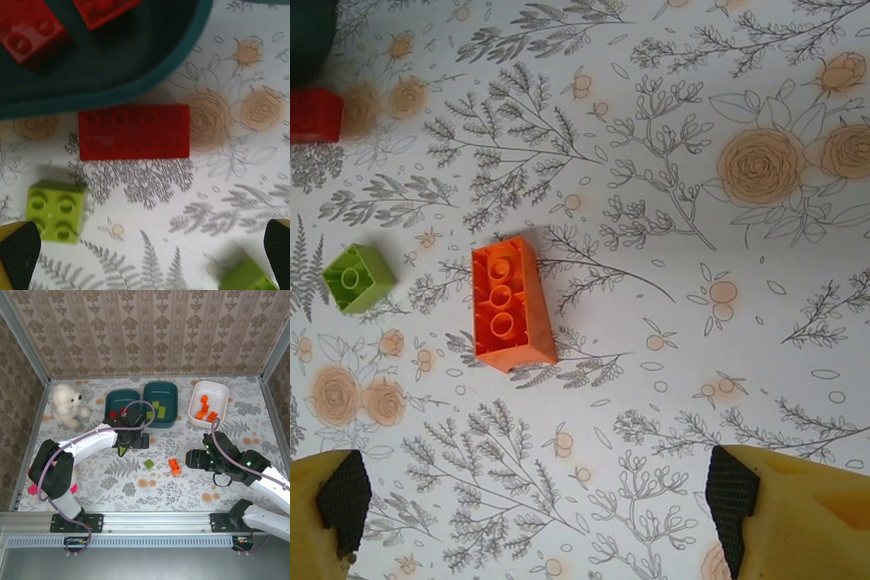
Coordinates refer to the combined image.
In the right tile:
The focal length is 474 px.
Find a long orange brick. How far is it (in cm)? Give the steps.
Location: (511, 302)
Opposite edges: (491, 244), (518, 364)
Span in pixels = √((518 − 491)² + (364 − 244)²) = 123 px
Physical span ≈ 6.8 cm
Distance from the camera = focal length × physical span ÷ span in pixels = 474 × 6.8 ÷ 123 = 26.2 cm
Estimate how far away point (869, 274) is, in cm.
21.5
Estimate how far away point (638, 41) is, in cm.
26.0
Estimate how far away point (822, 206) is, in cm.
22.4
